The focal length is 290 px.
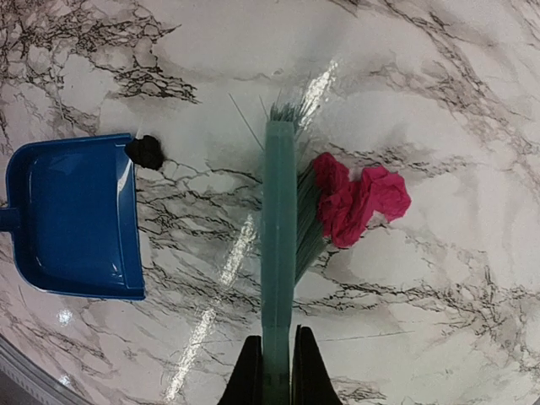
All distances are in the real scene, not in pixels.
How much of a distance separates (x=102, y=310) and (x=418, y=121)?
29.8cm

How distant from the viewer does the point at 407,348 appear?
0.677ft

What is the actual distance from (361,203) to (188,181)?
11.5 centimetres

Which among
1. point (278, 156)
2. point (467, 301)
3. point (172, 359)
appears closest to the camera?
point (278, 156)

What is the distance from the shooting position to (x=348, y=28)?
0.161 meters

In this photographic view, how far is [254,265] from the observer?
201 mm

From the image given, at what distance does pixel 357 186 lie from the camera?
0.588 feet

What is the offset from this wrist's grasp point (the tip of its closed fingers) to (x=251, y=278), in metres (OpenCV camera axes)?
(-0.009, 0.004, 0.110)

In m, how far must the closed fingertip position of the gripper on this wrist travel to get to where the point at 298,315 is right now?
0.121

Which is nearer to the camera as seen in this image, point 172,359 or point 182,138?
point 182,138

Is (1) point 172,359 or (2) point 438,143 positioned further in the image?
(1) point 172,359

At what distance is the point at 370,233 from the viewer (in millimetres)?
188

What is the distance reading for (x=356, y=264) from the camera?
194 mm

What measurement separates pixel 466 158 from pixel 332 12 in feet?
0.447

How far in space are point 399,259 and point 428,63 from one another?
0.455 feet

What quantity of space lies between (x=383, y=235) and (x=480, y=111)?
118mm

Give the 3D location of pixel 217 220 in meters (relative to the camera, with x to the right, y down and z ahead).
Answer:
(-0.031, 0.014, 0.196)

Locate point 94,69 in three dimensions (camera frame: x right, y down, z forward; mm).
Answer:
(-128, -99, 181)

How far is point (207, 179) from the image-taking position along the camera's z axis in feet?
0.626

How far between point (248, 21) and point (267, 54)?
1.07 inches

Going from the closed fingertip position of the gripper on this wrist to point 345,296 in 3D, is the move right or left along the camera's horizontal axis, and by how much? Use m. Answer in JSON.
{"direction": "right", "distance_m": 0.059}

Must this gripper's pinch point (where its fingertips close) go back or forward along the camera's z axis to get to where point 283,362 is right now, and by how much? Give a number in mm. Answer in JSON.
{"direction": "back", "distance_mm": 20}

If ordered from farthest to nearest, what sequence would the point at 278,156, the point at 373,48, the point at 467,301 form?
the point at 467,301 > the point at 373,48 > the point at 278,156

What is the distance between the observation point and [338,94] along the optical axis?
0.172m

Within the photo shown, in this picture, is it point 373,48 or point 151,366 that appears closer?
point 373,48

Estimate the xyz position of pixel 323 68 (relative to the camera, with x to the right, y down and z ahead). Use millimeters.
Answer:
(38, -83, 169)

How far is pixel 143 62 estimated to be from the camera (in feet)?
0.581
